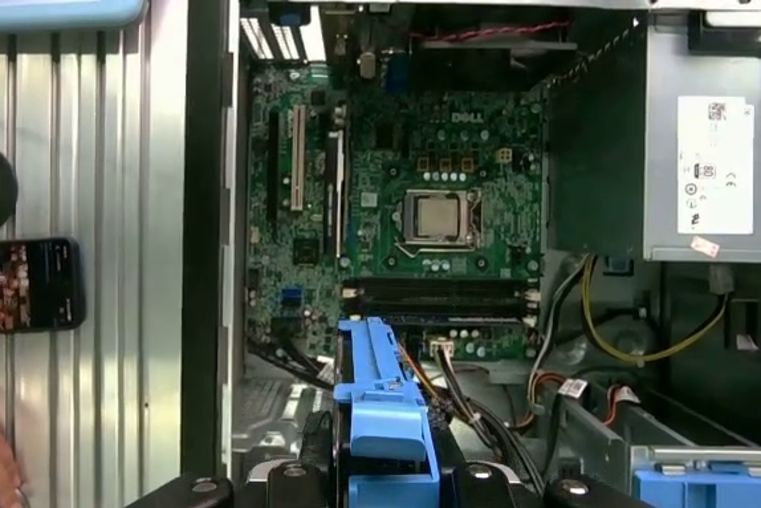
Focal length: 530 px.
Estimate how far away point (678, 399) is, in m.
0.414
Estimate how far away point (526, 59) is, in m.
0.312
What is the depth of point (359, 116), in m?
0.437
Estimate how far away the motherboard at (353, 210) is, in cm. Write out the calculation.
True span ≈ 24.3 cm
Opposite edges: (250, 206), (541, 218)
Span in the image = √((541 - 250)² + (218 - 206)²) = 291 px
Distance = focal length × true span / span in the image = 530 × 24.3 / 291 = 44.3 cm
